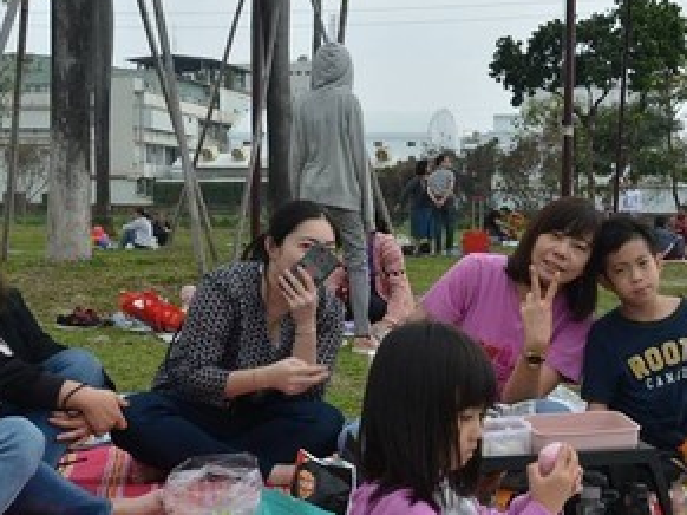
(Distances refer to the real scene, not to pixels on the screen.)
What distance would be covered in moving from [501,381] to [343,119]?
128 inches

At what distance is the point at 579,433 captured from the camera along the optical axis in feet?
9.05

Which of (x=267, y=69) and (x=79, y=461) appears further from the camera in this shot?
(x=267, y=69)

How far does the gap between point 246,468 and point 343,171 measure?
11.6 ft

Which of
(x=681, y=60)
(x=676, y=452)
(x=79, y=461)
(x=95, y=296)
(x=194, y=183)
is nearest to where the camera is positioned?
(x=676, y=452)

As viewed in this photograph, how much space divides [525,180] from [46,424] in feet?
72.2

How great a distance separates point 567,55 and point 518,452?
436 centimetres

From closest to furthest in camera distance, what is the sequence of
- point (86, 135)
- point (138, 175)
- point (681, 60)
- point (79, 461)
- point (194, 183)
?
point (79, 461) → point (194, 183) → point (86, 135) → point (681, 60) → point (138, 175)

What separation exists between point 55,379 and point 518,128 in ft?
80.6

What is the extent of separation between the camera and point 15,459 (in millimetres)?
2821

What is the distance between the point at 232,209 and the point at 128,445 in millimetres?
29890

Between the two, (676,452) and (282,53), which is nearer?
(676,452)

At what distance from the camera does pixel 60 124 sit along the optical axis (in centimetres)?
1096

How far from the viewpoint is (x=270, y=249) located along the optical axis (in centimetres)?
340

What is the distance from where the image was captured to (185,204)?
24.9 ft

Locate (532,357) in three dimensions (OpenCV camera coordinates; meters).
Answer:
(0.55, 0.29, 3.31)

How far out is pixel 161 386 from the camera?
3.55 metres

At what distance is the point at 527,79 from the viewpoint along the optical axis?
25.5m

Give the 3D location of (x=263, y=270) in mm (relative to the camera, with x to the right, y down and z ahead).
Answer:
(-233, 40, 3459)

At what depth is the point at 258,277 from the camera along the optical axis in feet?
11.3

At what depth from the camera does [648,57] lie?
23514 millimetres

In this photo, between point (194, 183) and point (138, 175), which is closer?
point (194, 183)

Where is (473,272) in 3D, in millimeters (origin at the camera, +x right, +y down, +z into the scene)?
(408, 48, 3633)
